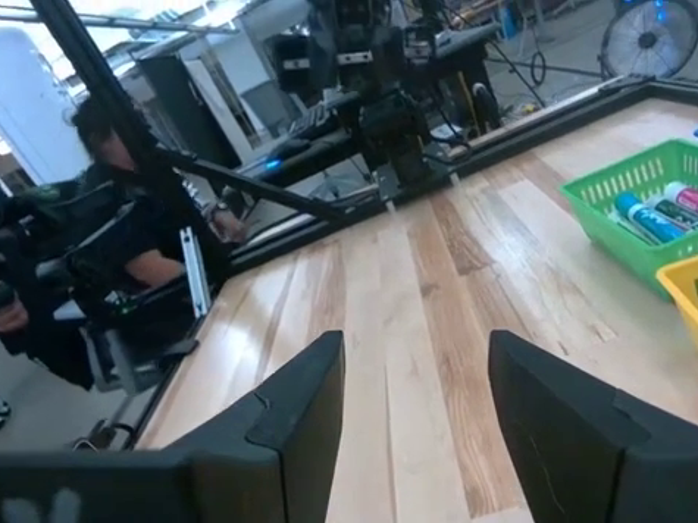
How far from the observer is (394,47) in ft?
1.80

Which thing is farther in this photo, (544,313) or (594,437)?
(544,313)

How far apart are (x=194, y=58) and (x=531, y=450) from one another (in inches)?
187.52

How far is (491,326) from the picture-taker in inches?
15.49

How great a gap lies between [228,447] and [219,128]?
4.70 metres

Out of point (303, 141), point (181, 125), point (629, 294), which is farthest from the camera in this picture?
point (181, 125)

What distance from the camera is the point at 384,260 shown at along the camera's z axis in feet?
1.98

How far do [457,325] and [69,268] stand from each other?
27.56 inches

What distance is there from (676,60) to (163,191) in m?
3.41

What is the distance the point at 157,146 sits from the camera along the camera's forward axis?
72.1cm

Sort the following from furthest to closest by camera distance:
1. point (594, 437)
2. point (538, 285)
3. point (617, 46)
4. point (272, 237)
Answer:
point (617, 46), point (272, 237), point (538, 285), point (594, 437)

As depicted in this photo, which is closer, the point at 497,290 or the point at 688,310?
the point at 688,310

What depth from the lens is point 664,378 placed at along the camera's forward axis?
275 mm

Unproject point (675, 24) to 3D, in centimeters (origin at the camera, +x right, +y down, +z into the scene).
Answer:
(204.5, -148.8, 287.9)

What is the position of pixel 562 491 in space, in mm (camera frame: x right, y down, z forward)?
(33, 36, 72)

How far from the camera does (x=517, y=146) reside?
715 millimetres

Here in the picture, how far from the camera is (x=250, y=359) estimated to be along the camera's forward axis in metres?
0.54

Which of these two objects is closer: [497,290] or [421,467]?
[421,467]

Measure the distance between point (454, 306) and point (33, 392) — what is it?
3484 millimetres

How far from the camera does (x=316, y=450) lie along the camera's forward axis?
7.7 centimetres

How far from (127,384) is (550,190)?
1.881ft

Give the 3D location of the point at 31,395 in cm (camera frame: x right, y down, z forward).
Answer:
(-199.2, 84.6, 306.3)

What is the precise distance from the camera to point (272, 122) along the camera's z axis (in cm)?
403.4
